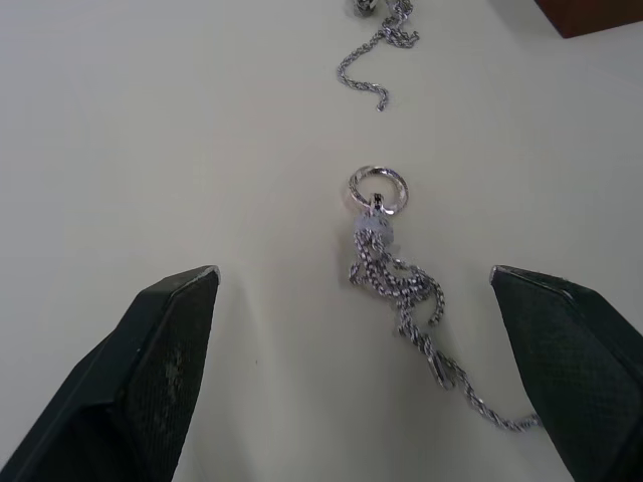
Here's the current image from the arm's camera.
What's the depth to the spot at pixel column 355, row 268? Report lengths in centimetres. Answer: 12.2 cm
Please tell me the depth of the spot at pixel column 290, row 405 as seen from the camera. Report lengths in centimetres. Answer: 10.9 cm
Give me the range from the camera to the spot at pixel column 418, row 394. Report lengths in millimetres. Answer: 110 mm
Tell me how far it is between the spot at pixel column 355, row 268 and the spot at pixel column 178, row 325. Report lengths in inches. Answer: 2.4 in
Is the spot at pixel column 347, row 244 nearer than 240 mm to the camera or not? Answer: yes
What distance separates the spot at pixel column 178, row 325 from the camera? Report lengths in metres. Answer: 0.073 m
